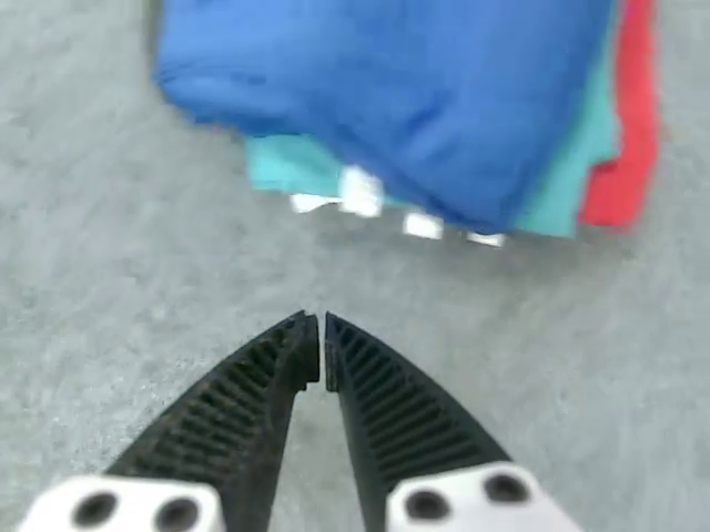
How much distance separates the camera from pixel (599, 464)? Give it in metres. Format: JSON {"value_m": 0.300}
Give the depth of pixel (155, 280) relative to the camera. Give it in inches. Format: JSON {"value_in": 9.8}
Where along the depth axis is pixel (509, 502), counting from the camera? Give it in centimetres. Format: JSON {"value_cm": 7.7}
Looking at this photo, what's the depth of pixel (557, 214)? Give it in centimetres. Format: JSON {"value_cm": 21.9}
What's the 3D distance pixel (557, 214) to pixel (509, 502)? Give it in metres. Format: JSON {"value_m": 0.166}
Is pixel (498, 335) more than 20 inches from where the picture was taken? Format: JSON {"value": false}
